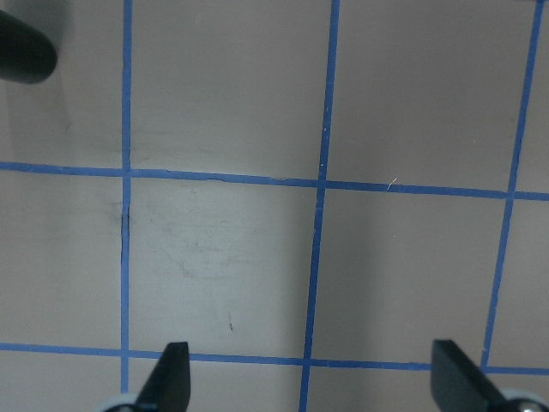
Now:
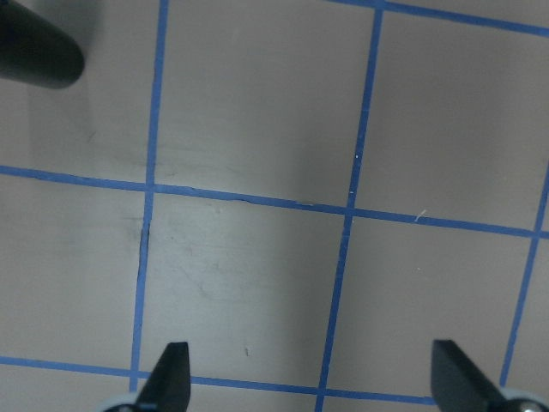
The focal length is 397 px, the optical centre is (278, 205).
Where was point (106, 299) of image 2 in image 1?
[93, 282]
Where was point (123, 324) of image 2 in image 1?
[111, 306]
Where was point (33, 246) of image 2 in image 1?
[21, 236]
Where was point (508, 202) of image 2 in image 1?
[479, 165]
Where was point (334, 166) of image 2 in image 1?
[303, 140]
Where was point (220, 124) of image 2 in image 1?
[189, 106]
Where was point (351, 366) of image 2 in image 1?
[334, 336]
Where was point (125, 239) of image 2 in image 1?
[107, 224]
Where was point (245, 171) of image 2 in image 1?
[217, 150]
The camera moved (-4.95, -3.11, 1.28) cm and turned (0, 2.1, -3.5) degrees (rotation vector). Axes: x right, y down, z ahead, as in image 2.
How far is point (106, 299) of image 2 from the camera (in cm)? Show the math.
Match in image 1: (93, 282)
Lens distortion: small
Without the rotation = (93, 282) rotated by (0, -2.1, 3.5) degrees = (71, 271)
Parallax in x = 71 - 106 = -35 px
Pixels from centre = 71 - 278 = -207 px
Depth = (focal length * move right - pixels from centre * move ahead) / parallax = (397 * (-4.95) - (-207) * 1.28) / (-35) = (-1965.15 - (-264.96)) / (-35) = -1700.19 / (-35) = 48.6 cm
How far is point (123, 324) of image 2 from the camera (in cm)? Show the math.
Match in image 1: (111, 306)
Lens distortion: small
Without the rotation = (111, 306) rotated by (0, -2.1, 3.5) degrees = (88, 297)
Parallax in x = 88 - 123 = -35 px
Pixels from centre = 88 - 278 = -190 px
Depth = (focal length * move right - pixels from centre * move ahead) / parallax = (397 * (-4.95) - (-190) * 1.28) / (-35) = (-1965.15 - (-243.2)) / (-35) = -1721.95 / (-35) = 49.2 cm
